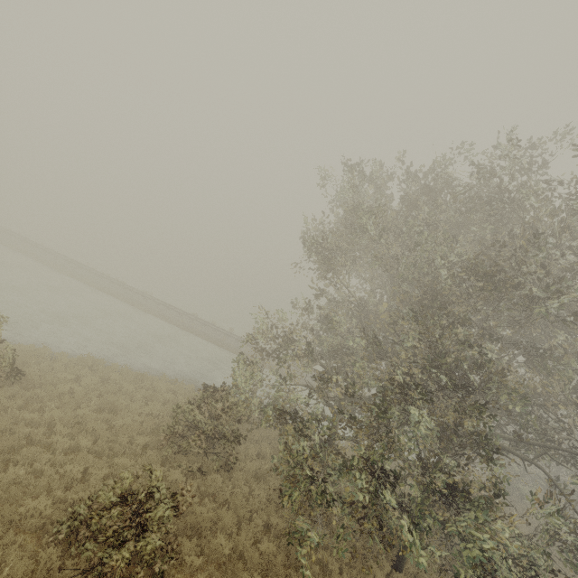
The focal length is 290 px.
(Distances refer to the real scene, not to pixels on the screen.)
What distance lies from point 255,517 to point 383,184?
13.1 metres

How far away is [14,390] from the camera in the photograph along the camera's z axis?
10.7 metres

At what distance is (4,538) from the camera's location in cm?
639

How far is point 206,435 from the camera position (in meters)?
11.3

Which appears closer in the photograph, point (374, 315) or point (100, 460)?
point (100, 460)

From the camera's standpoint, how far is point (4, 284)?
21.5 metres

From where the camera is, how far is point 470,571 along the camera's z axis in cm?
776

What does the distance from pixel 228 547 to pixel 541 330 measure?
1217cm

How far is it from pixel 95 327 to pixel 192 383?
8799mm

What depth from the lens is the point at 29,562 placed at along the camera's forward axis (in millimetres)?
6234

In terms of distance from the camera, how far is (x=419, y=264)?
9633mm

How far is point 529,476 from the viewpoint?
2317 cm

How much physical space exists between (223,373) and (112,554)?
58.0 feet

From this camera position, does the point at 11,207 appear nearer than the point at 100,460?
No

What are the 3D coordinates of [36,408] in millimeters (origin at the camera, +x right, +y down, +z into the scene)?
(-9226, 4374, 10562)

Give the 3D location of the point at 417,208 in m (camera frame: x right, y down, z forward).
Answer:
(4.74, -2.98, 10.65)

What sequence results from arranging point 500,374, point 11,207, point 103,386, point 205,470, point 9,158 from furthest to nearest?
point 9,158
point 11,207
point 103,386
point 205,470
point 500,374

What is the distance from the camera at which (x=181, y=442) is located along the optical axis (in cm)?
1188

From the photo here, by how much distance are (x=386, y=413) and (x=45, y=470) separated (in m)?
9.72

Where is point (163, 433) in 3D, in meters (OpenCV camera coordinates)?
(-4.97, 5.73, 11.49)

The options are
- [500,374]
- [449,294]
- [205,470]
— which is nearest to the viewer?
[500,374]

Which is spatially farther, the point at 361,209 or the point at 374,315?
the point at 374,315

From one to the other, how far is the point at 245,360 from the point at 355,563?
333 inches
